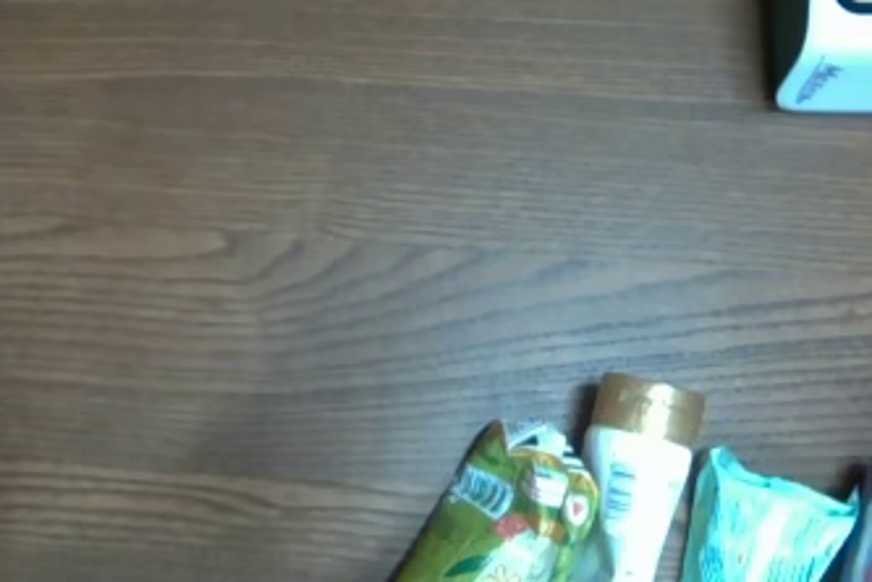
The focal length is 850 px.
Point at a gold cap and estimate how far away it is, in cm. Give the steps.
Pixel: (653, 407)
Endpoints: (599, 395), (700, 421)
Apparent span = √((700 − 599)² + (421 − 395)²) = 104 px
Physical span ≈ 4.7 cm
Depth = focal length × physical span ÷ apparent span = 850 × 4.7 ÷ 104 = 38.4 cm
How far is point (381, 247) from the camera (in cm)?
44.1
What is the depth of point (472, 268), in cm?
44.0
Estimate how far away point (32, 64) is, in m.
0.46
